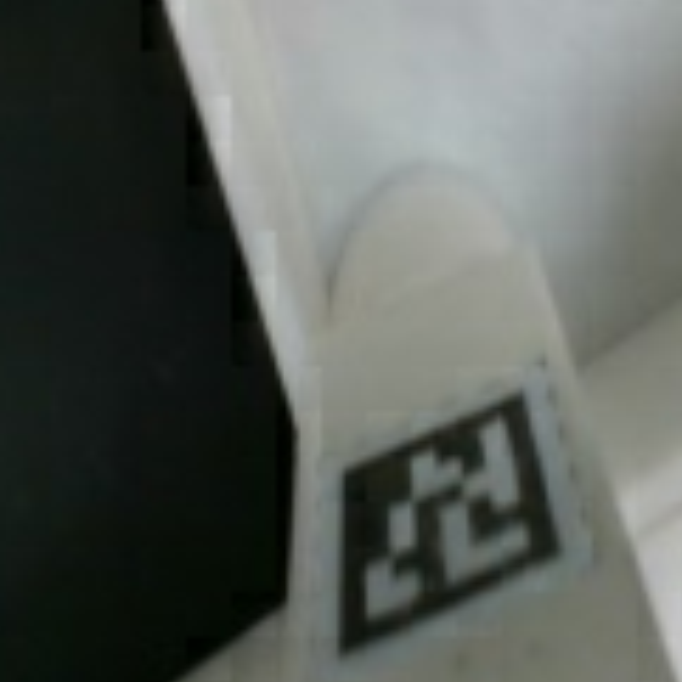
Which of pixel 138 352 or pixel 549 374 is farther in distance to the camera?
pixel 138 352

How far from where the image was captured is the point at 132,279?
142mm

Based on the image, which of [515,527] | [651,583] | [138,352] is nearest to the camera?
[515,527]

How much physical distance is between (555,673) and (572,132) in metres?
0.077

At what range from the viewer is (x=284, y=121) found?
13.5cm

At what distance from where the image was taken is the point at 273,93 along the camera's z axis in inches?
5.29

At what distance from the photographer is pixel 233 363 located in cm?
14.4

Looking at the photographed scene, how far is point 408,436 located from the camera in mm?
95

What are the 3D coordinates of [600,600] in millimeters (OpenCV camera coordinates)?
(21, 12, 70)

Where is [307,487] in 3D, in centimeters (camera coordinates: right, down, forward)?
(-0.4, 0.9, 9.9)

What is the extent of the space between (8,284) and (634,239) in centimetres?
9.7

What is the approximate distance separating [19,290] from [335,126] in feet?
0.167

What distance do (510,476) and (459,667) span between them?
0.017m

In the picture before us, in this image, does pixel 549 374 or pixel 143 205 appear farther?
pixel 143 205

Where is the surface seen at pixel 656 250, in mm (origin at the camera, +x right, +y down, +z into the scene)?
(50, -8, 138)

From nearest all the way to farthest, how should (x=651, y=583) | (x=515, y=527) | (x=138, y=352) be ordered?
1. (x=515, y=527)
2. (x=651, y=583)
3. (x=138, y=352)

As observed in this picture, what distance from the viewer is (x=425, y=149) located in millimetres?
136

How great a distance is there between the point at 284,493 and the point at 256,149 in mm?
43

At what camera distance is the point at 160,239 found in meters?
0.140

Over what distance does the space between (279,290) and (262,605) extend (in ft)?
0.163

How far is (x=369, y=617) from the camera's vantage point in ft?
0.260

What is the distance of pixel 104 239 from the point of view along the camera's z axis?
0.140m
